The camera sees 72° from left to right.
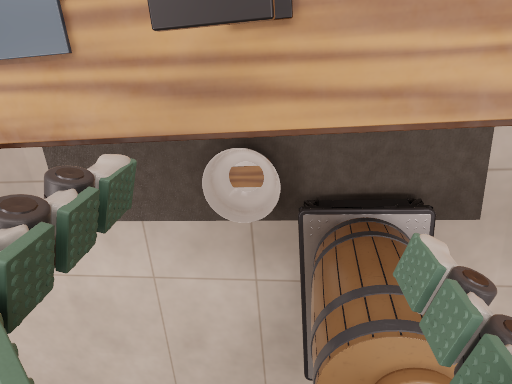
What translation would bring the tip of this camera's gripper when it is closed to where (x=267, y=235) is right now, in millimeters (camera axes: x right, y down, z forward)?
(44, 177, 1386)

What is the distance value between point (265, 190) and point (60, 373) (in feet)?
5.611

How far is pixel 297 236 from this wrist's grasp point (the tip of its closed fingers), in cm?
138.7

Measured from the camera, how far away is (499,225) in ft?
4.474

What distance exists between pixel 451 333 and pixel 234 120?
15.41 inches

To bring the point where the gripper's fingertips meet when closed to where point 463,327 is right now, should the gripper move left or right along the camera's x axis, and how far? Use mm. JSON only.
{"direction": "right", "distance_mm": 56}

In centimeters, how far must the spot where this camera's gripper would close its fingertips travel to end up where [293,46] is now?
33.2

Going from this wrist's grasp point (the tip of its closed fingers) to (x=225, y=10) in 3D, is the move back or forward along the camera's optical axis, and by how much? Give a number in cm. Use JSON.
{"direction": "forward", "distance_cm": 6.9}

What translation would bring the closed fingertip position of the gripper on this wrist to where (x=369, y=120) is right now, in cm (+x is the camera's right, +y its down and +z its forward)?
(13.5, -10.0, 29.0)

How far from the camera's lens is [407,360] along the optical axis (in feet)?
2.453

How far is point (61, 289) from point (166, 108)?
5.692 ft

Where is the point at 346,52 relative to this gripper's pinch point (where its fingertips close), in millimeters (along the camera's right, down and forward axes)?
(100, -175, 267)

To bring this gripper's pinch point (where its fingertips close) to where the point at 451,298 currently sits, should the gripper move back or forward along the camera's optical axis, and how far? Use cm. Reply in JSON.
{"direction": "back", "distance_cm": 3.5}

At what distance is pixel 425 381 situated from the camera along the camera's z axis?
28.20 inches

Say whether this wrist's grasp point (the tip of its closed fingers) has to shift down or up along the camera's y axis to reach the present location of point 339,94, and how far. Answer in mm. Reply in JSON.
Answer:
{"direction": "up", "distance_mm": 131}

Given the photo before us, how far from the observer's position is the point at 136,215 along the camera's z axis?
159.6 cm

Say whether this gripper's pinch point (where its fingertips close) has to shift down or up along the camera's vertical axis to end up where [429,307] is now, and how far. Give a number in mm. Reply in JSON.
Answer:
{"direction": "down", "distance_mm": 29}

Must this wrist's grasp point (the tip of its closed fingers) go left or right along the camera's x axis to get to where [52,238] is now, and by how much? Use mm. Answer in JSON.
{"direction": "left", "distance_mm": 60}

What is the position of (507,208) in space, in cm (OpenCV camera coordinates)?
(95.0, 6.2, 133.6)

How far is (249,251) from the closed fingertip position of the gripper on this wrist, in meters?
1.451
